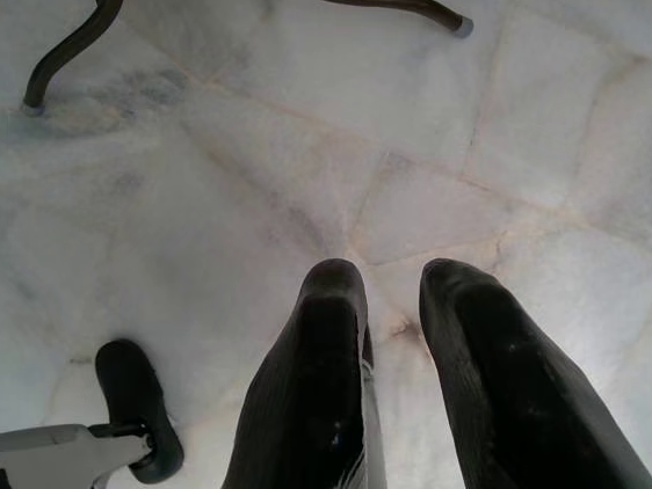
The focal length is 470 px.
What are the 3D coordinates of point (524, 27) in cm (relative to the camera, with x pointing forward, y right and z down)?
(66.8, 29.0, -31.7)

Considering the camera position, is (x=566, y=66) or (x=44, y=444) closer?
(x=44, y=444)

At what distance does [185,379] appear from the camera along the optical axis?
65.8cm

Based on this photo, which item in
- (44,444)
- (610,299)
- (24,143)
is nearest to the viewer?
(44,444)

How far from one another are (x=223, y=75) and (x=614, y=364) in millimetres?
687

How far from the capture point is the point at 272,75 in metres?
0.688

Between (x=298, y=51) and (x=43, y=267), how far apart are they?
48.6 centimetres

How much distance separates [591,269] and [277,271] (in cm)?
43.5

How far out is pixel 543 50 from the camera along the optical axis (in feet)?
2.176

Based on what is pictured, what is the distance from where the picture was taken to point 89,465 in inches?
17.80

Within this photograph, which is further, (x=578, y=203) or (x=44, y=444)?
(x=578, y=203)

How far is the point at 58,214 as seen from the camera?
2.283 ft

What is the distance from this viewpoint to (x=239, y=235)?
0.670m

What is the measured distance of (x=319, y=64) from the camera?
0.684 meters

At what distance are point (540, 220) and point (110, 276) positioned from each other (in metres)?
0.613

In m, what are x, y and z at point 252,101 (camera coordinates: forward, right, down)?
(0.687, -0.107, -0.209)

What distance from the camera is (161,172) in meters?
0.688

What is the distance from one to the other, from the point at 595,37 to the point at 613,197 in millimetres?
235

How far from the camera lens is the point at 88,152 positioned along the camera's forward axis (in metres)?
0.701

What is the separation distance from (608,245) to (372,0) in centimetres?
45.5

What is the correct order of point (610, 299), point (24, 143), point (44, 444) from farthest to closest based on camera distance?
1. point (24, 143)
2. point (610, 299)
3. point (44, 444)

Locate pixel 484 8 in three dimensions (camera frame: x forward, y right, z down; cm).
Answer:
(67.5, 23.3, -34.7)
